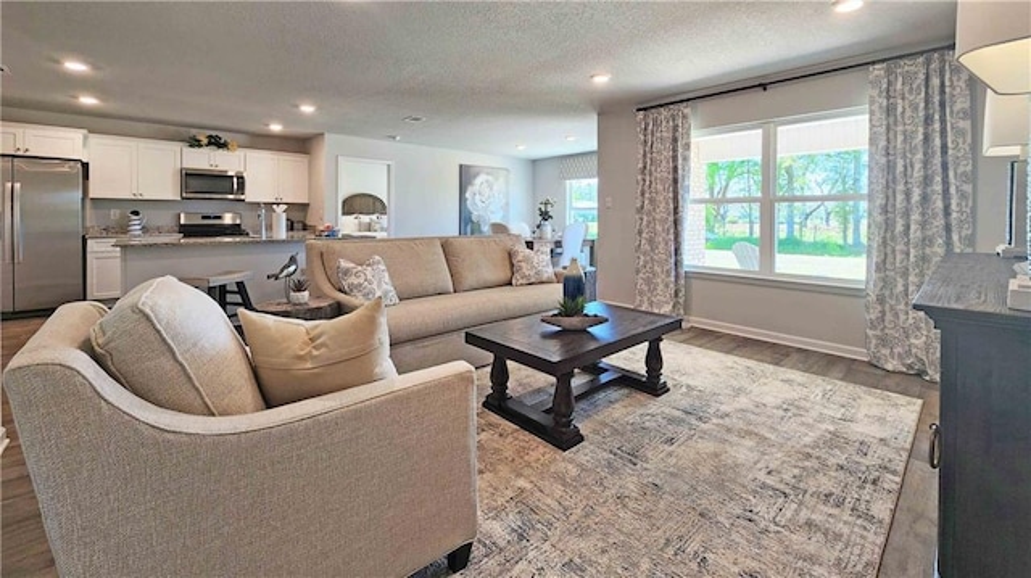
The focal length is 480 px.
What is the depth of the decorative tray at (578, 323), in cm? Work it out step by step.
Edges: (541, 321), (607, 320)
Physical size ~ 36.4 cm
Size in the image = sqrt((607 - 541)**2 + (321 - 320)**2) = 66 px
Distance = focal length * physical size / size in the image = 480 * 36.4 / 66 = 264.7 cm
